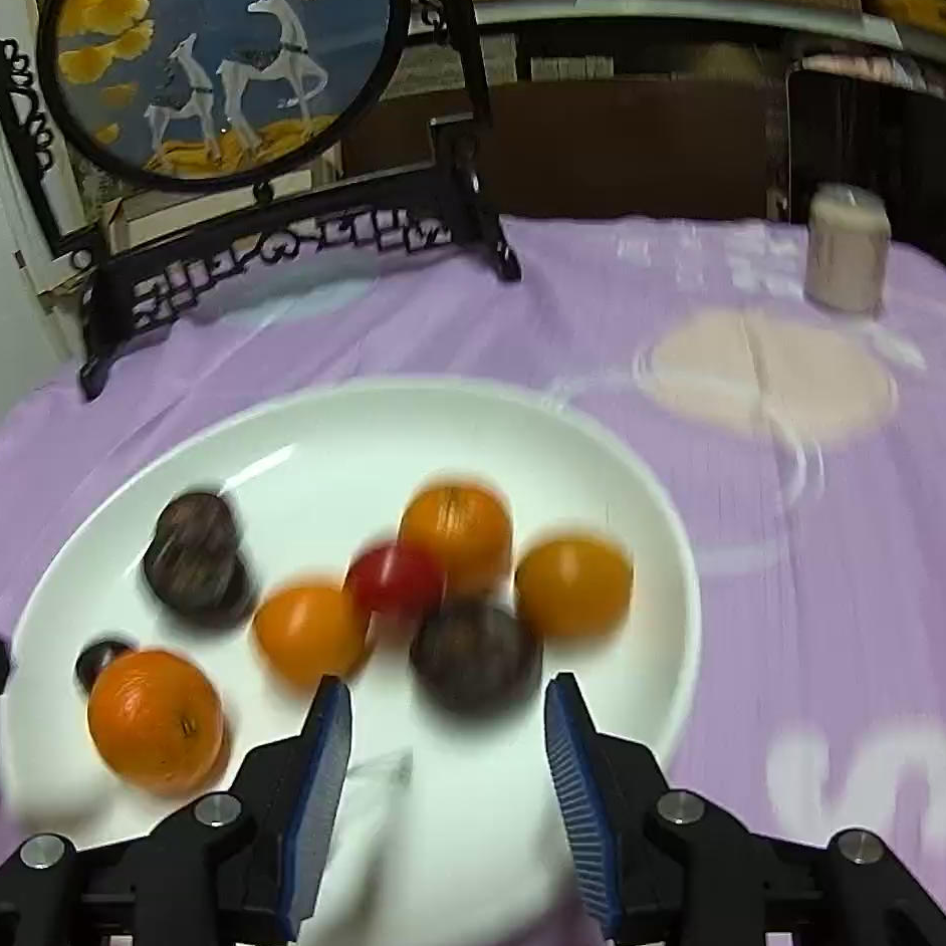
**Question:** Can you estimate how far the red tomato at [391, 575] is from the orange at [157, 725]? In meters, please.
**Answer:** About 0.084 meters.

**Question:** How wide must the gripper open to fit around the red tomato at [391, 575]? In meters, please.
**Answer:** About 0.030 meters.

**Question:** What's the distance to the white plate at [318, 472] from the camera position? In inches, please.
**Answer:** About 11.2 inches.

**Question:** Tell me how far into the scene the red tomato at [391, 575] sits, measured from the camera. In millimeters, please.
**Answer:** About 186 millimeters.

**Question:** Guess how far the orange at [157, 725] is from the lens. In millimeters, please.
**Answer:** About 156 millimeters.

